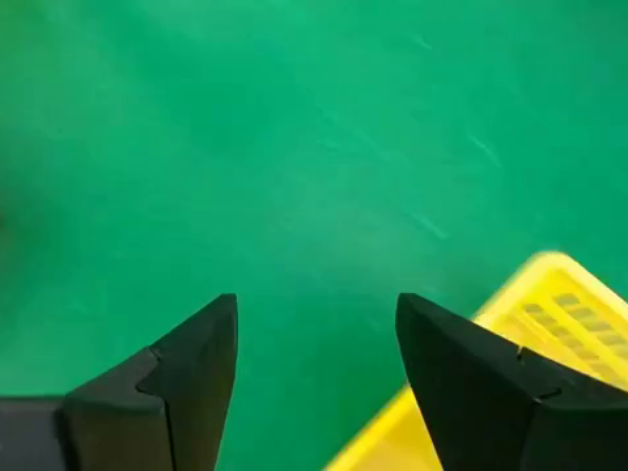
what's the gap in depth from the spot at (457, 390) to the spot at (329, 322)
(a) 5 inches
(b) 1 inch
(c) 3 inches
(a) 5 inches
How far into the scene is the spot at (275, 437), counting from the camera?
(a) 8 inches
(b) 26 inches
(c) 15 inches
(a) 8 inches
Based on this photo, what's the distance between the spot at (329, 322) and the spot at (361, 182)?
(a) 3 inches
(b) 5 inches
(a) 3 inches
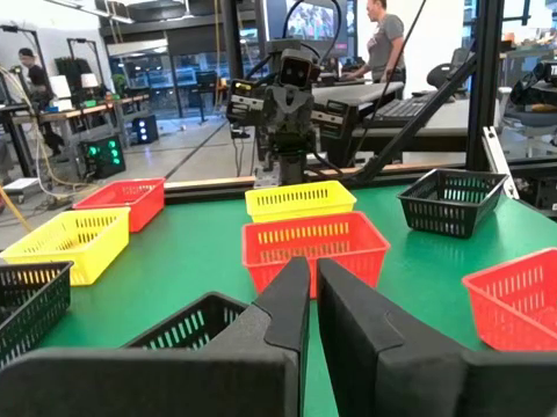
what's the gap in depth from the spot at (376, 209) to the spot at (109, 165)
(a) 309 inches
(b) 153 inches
(b) 153 inches
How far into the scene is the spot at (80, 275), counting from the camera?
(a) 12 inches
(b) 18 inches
(b) 18 inches
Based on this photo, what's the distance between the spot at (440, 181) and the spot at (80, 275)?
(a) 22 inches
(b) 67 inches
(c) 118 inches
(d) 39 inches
(a) 22 inches
